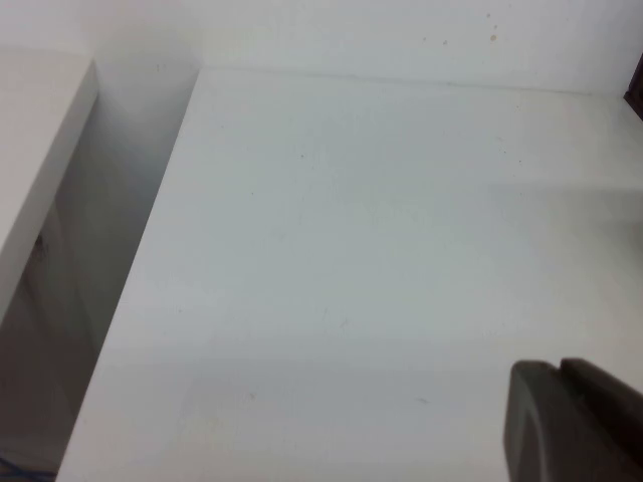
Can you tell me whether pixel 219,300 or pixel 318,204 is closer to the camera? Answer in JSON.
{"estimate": "pixel 219,300"}
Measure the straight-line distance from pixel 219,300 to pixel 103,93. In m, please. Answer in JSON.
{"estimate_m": 0.337}
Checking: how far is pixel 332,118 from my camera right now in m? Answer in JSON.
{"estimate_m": 0.510}
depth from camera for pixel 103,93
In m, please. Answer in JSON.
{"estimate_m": 0.584}
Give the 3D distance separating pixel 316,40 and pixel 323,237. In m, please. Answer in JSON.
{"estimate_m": 0.243}
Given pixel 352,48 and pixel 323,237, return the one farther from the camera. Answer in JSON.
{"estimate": "pixel 352,48"}
